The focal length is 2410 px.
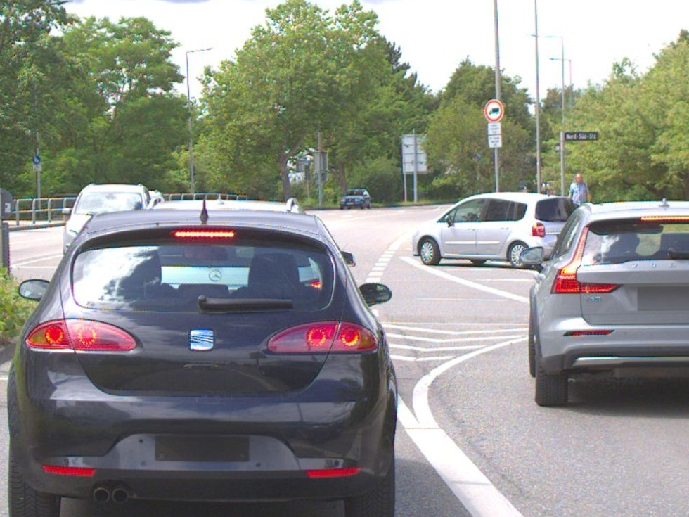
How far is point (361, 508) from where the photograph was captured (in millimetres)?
10504

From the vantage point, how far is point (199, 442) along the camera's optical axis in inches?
397

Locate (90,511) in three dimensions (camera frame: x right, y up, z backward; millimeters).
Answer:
(-1068, -1054, -10088)

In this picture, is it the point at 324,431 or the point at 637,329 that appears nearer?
the point at 324,431

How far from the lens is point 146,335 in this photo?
10.3m

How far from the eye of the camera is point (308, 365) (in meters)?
10.2

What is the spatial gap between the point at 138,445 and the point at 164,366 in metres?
0.36

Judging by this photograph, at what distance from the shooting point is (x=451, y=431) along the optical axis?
1583cm

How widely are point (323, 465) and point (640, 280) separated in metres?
6.71

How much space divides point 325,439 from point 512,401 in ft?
27.5

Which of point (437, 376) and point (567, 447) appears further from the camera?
point (437, 376)

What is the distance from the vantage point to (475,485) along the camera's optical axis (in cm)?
1300

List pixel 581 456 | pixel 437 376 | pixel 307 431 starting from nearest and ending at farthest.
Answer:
pixel 307 431 → pixel 581 456 → pixel 437 376

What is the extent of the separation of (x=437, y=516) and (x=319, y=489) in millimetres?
1952

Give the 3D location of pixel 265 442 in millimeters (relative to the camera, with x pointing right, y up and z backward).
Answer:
(-332, -764, -10114)

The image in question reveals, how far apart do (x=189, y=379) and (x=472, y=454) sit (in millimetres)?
4640

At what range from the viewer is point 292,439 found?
10.1 metres

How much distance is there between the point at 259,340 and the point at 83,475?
94cm

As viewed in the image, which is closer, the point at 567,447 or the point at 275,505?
the point at 275,505

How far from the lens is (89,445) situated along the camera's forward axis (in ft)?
33.1

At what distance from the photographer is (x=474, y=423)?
16517 mm

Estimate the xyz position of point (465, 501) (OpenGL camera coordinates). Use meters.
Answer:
(0.61, -1.22, -12.28)

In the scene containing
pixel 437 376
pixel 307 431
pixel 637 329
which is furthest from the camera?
pixel 437 376
